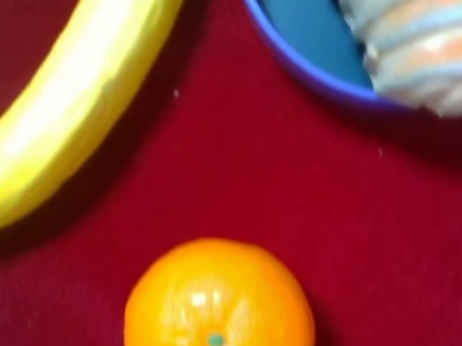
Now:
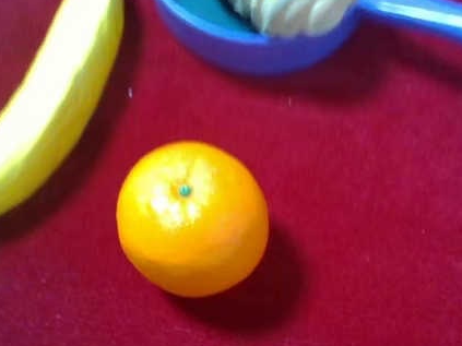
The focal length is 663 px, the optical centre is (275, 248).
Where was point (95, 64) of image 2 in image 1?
[136, 65]
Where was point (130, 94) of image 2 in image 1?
[176, 94]
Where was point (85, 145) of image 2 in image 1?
[106, 155]
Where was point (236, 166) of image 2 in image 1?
[288, 307]
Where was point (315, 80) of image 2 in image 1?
[420, 130]
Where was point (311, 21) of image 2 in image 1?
[445, 106]
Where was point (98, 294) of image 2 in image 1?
out of view
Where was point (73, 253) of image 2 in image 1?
[69, 295]
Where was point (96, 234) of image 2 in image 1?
[101, 276]
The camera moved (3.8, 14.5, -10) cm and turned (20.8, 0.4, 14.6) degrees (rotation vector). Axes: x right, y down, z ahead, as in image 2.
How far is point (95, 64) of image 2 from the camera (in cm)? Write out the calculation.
In image 1: (136, 65)
Lens distortion: small
Without the rotation = (136, 65) rotated by (-20.8, -0.4, -14.6) degrees = (124, 348)
Parallax in y = 348 − 64 = 284 px
Pixels from centre = 348 − 248 = 100 px
Depth = (focal length × move down − pixels from centre × move ahead) / parallax = (663 × 14.5 − 100 × (-10)) / 284 = (9613.5 − (-1000)) / 284 = 10613.5 / 284 = 37.4 cm
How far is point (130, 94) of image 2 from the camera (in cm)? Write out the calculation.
In image 1: (176, 94)
Lens distortion: small
Without the rotation = (176, 94) rotated by (-20.8, -0.4, -14.6) degrees = (168, 366)
Parallax in y = 366 − 94 = 272 px
Pixels from centre = 366 − 248 = 118 px
Depth = (focal length × move down − pixels from centre × move ahead) / parallax = (663 × 14.5 − 118 × (-10)) / 272 = (9613.5 − (-1180)) / 272 = 10793.5 / 272 = 39.7 cm
